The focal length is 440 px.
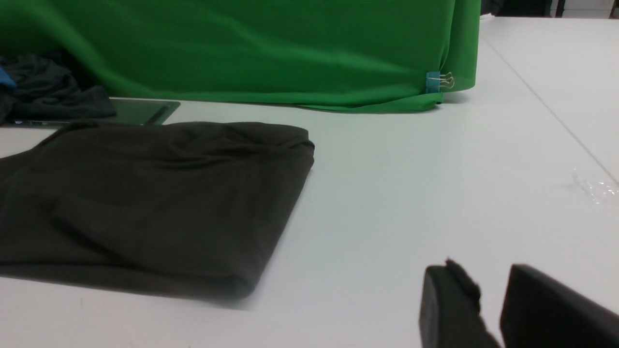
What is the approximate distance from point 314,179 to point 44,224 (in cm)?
26.5

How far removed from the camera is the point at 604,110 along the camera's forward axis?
2.175 ft

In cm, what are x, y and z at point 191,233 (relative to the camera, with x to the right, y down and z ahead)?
(-11.2, 4.6, 38.8)

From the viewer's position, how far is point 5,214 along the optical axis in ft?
1.315

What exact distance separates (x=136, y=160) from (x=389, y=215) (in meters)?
0.278

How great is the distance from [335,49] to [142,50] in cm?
30.1

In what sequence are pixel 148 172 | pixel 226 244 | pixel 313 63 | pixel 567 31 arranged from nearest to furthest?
1. pixel 226 244
2. pixel 148 172
3. pixel 313 63
4. pixel 567 31

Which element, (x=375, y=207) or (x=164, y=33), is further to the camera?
(x=164, y=33)

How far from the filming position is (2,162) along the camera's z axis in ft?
1.742

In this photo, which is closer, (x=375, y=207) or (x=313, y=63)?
(x=375, y=207)

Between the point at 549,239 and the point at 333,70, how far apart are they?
391 mm

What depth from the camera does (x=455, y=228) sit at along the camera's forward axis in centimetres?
42.1

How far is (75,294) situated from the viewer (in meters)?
0.353

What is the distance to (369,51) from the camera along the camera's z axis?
653mm

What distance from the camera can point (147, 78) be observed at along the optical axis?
0.710 metres

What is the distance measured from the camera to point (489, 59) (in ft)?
2.935

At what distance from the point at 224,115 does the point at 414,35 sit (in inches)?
11.87

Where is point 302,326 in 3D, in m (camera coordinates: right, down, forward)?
(-0.011, 0.107, 0.324)

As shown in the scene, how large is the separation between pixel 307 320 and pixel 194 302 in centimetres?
9.1

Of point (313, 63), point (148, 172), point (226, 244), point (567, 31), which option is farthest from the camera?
point (567, 31)

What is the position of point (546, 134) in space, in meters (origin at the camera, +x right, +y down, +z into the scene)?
(0.308, -0.064, 0.595)

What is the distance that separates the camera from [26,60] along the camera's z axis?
677 mm

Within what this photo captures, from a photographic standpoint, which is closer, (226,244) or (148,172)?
(226,244)
